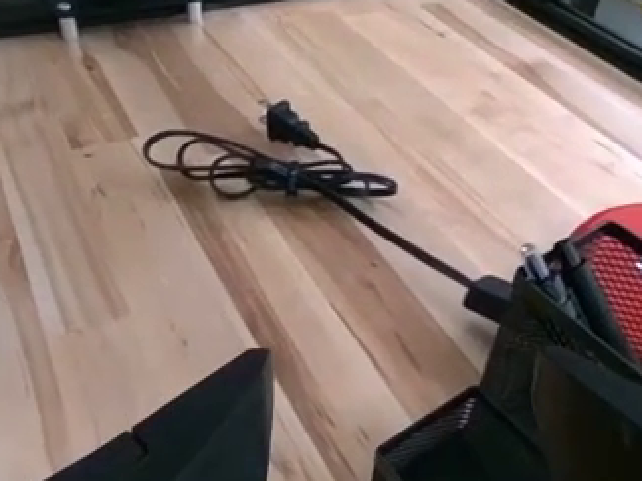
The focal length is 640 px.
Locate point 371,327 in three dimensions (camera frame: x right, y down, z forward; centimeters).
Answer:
(2.6, 4.4, 32.0)

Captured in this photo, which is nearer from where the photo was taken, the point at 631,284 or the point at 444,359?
the point at 631,284

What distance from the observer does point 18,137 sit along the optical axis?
0.427 m

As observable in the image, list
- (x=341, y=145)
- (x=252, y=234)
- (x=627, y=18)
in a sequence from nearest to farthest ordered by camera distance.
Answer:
(x=252, y=234), (x=341, y=145), (x=627, y=18)

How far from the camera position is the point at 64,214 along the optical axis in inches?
14.65

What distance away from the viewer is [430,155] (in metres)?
0.440

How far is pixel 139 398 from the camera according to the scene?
11.08 inches

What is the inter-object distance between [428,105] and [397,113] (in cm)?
3.0

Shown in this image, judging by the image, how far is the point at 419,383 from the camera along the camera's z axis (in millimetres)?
295

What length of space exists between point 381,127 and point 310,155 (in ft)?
0.217

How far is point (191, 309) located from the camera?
322mm

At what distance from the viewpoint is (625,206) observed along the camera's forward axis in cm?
36.5

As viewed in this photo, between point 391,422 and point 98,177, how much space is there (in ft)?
0.779

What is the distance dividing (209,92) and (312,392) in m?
0.278

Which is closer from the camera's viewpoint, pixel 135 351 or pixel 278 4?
pixel 135 351

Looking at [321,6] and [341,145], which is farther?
[321,6]

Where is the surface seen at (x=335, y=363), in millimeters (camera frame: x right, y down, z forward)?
(7, 58, 302)

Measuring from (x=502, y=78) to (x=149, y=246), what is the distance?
1.088 ft

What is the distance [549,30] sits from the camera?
61.1 cm

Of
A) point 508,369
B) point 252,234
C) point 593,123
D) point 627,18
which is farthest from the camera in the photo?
point 627,18

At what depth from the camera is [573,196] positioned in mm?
414

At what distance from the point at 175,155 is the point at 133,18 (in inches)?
8.18

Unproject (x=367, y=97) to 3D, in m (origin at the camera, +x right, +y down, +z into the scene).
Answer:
(0.036, -0.108, 0.493)
